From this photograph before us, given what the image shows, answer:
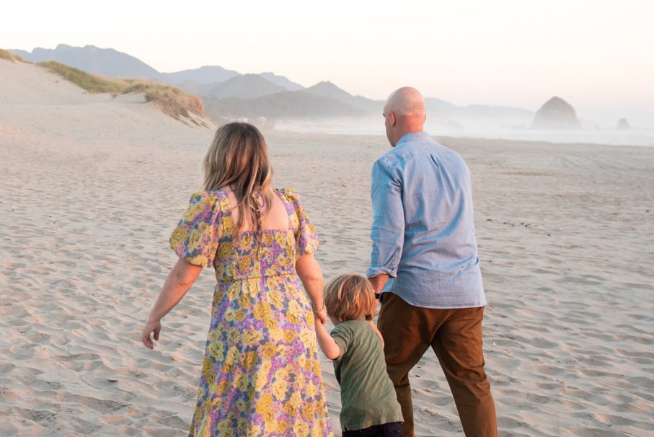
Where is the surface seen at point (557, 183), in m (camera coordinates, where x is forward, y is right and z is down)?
(18.55, 5.53, -0.82)

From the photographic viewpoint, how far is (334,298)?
334 cm

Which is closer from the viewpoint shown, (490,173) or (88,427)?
(88,427)

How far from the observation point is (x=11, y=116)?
25160 millimetres

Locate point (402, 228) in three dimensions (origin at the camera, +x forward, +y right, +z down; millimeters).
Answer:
(3400, 339, 46)

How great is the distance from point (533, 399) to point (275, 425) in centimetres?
249

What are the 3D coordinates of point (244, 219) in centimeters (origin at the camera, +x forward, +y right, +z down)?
(289, -33, 0)

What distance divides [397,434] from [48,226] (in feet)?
23.2

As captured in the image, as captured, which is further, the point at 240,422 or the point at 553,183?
the point at 553,183

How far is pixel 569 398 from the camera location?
4877 mm

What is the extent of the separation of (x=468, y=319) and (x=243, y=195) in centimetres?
132

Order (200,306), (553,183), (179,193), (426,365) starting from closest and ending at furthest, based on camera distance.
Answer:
1. (426,365)
2. (200,306)
3. (179,193)
4. (553,183)

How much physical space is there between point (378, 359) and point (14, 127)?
22259 millimetres

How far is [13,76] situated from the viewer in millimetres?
35852

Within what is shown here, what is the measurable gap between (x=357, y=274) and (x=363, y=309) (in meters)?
0.16

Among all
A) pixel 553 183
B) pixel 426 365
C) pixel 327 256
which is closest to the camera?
pixel 426 365

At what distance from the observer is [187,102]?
3788cm

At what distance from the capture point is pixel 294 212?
3.06m

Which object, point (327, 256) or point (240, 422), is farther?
point (327, 256)

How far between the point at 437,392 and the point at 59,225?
6131 millimetres

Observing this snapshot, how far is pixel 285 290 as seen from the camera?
2985 millimetres

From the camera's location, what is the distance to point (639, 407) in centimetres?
476

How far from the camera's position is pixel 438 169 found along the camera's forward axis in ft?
11.5
